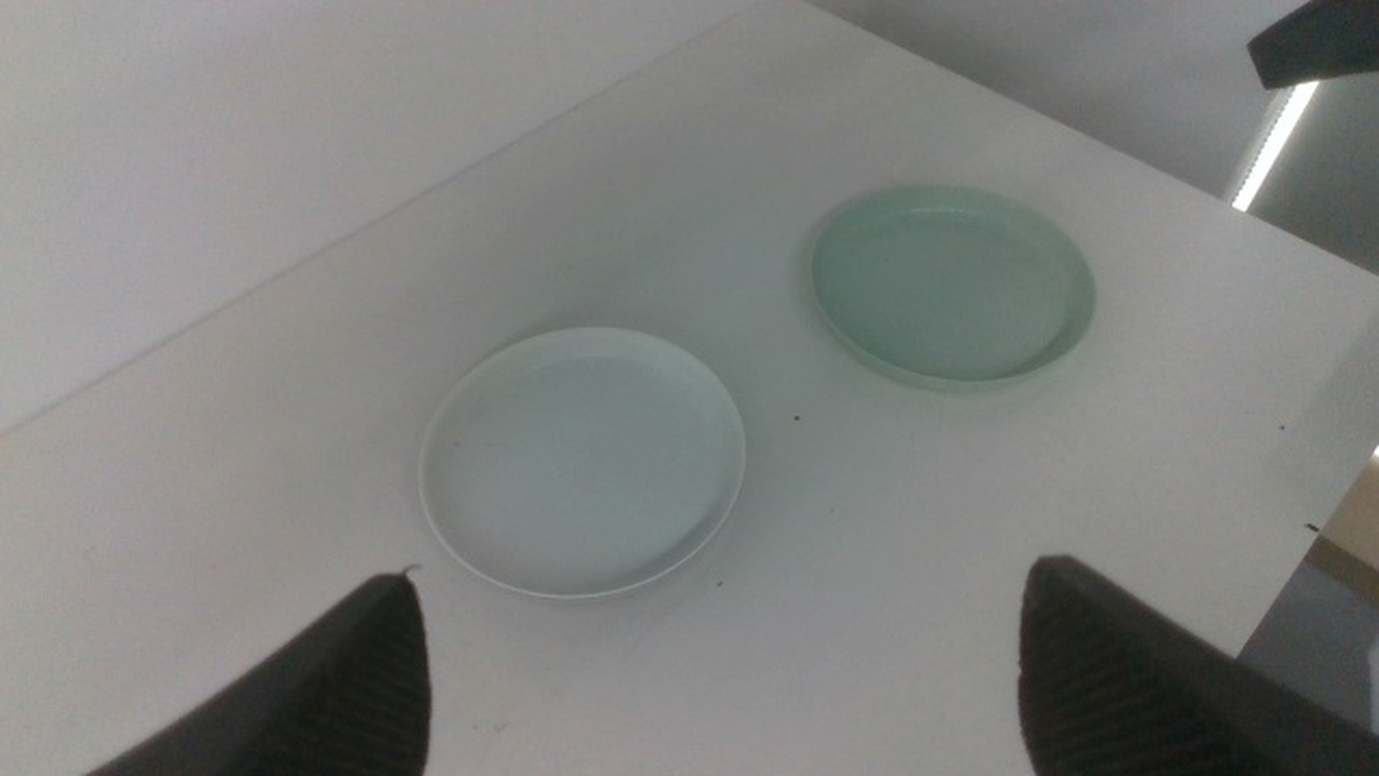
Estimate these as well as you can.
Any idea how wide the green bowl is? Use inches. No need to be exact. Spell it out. Seven inches
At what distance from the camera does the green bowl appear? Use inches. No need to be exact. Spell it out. Twenty-six inches
